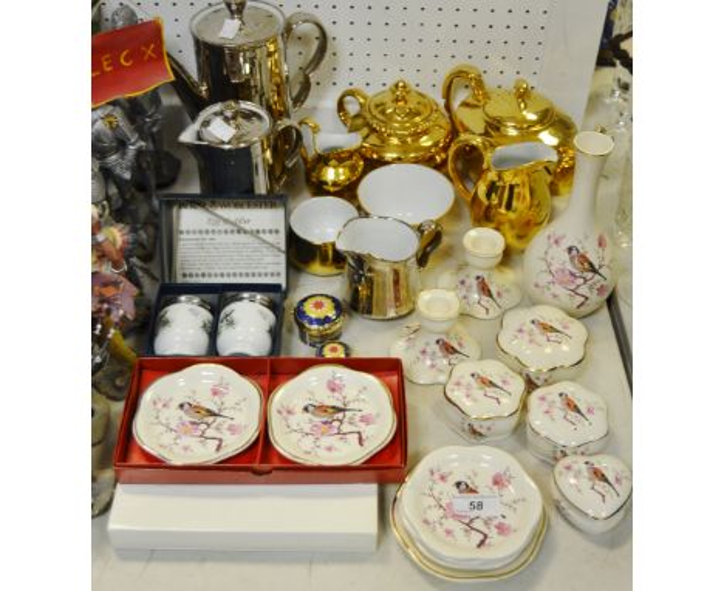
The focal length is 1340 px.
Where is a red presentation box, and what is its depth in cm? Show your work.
Location: (262, 447)
Edge pixels: (119, 432), (404, 423)
Apparent size = sqrt((404 - 119)^2 + (432 - 423)^2) = 285 px
Actual size ≈ 25.1 cm
Depth = focal length * actual size / apparent size = 1340 * 25.1 / 285 = 118.0 cm
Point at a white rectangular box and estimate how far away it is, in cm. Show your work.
Location: (245, 519)
Edge pixels: (109, 519), (375, 519)
Apparent size = 375 - 109 = 266 px
Actual size ≈ 22.9 cm
Depth = focal length * actual size / apparent size = 1340 * 22.9 / 266 = 115.4 cm
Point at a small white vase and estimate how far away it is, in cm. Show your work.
Location: (574, 242)
Edge pixels: (562, 308), (596, 132)
Apparent size = sqrt((596 - 562)^2 + (308 - 132)^2) = 179 px
Actual size ≈ 17.8 cm
Depth = focal length * actual size / apparent size = 1340 * 17.8 / 179 = 133.3 cm
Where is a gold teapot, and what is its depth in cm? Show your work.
Location: (512, 118)
Edge pixels: (444, 81), (574, 155)
Apparent size = sqrt((574 - 444)^2 + (155 - 81)^2) = 150 px
Actual size ≈ 16.3 cm
Depth = focal length * actual size / apparent size = 1340 * 16.3 / 150 = 145.6 cm
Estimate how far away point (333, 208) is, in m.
1.448
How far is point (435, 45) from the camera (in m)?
1.522
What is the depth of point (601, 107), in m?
1.613
